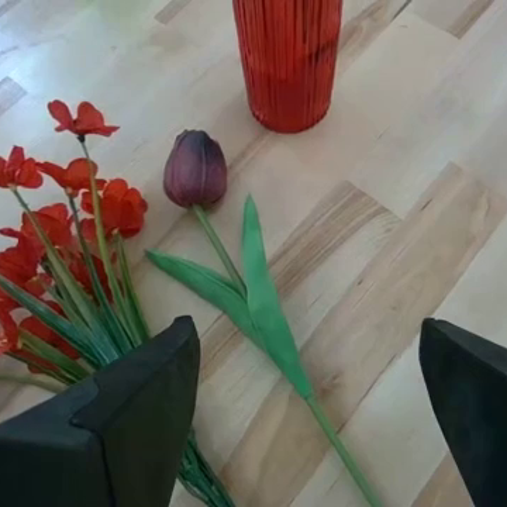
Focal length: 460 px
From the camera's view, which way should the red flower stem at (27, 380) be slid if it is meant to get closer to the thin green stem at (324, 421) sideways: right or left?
Right
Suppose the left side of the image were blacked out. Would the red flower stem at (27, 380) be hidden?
Yes
